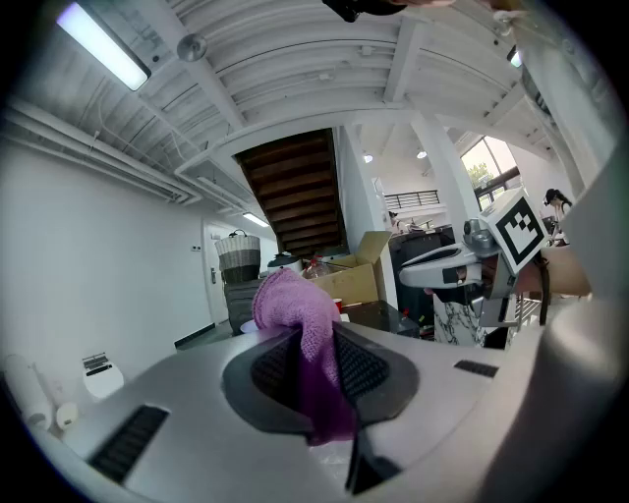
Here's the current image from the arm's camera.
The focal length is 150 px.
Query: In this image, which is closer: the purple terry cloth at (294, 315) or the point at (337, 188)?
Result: The purple terry cloth at (294, 315).
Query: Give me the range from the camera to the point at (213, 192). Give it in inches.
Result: 80.1 in.
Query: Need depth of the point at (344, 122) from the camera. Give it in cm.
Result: 134.0 cm.
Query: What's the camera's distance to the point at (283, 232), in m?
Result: 2.844 m.
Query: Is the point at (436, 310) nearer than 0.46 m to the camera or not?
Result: No.
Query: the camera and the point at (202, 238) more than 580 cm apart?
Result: No.
